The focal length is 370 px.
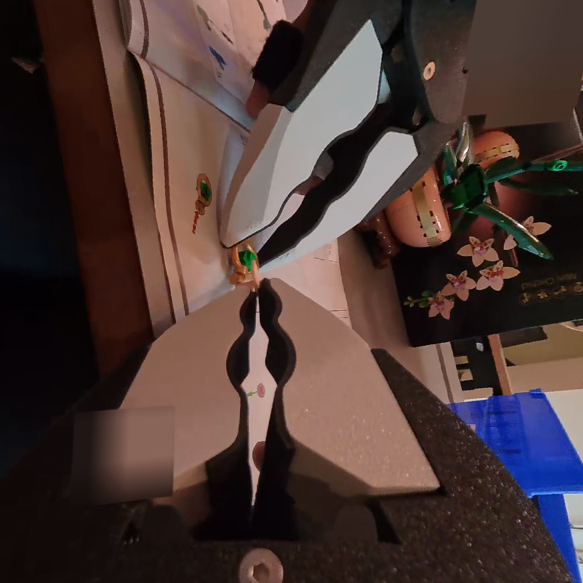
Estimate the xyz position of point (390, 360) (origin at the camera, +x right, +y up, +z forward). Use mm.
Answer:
(24, -18, 93)

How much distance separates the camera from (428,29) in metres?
0.15

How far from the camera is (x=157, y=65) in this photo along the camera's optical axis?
15.1 centimetres

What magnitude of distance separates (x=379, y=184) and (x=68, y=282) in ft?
0.62

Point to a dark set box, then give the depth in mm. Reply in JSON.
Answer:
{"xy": [515, 267], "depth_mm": 395}

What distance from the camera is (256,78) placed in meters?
0.16

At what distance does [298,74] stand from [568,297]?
1.197ft

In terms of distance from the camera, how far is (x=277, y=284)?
12.2 cm

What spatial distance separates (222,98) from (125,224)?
0.332ft

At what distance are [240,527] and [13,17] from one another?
947 millimetres

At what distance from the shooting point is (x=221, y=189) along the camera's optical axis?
0.554ft

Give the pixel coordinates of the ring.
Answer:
(242, 262)

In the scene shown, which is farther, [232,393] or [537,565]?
[232,393]

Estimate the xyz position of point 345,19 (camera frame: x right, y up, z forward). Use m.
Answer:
(0.017, 0.089, 0.131)

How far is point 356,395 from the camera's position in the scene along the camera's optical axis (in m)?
0.08

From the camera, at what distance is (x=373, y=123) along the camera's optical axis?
171mm

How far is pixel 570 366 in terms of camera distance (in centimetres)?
453.7
